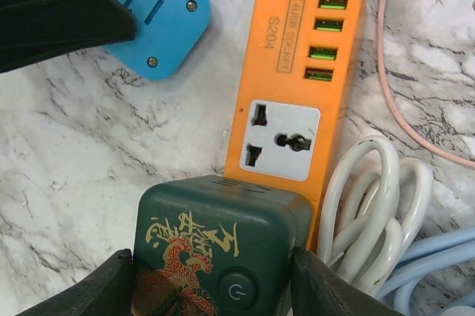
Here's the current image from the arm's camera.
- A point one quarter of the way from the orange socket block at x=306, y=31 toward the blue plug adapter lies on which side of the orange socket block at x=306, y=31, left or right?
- Left.
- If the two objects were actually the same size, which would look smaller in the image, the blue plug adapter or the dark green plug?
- The blue plug adapter.
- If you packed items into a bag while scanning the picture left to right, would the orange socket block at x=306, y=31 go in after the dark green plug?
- Yes.
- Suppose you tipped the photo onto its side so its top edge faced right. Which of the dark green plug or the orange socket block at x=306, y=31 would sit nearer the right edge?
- The orange socket block.
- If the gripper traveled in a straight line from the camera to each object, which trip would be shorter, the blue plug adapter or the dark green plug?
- The dark green plug.
